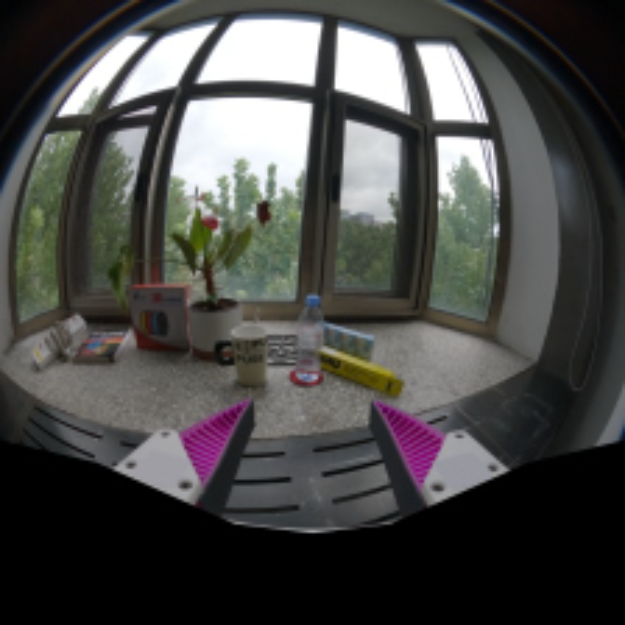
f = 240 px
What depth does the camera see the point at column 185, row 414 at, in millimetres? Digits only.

424

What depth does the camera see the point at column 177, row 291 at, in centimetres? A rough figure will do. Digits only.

66

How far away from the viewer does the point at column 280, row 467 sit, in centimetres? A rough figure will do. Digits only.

34

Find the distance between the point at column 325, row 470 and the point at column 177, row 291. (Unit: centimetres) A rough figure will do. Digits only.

62

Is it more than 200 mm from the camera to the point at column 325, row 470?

yes

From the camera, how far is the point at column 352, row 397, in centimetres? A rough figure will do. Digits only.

55

